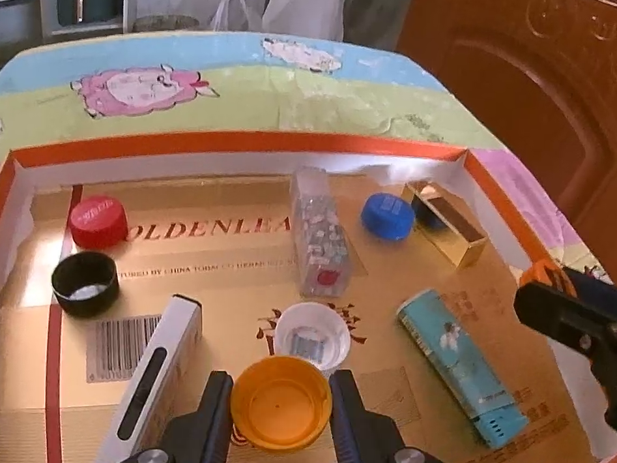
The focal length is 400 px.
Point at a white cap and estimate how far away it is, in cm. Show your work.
Location: (311, 335)
Opposite edges: (278, 320), (349, 350)
Apparent size = sqrt((349 - 278)^2 + (350 - 320)^2) = 77 px
True size: about 3.1 cm
Distance = focal length * true size / apparent size = 400 * 3.1 / 77 = 16.1 cm
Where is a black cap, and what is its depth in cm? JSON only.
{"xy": [85, 283], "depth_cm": 16.2}
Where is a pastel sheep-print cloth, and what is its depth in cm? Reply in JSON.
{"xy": [156, 84], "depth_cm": 31.1}
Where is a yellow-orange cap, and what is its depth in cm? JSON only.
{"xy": [279, 400], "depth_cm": 11.8}
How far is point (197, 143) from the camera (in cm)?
21.0
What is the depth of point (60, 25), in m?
1.134
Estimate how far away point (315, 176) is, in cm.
21.7
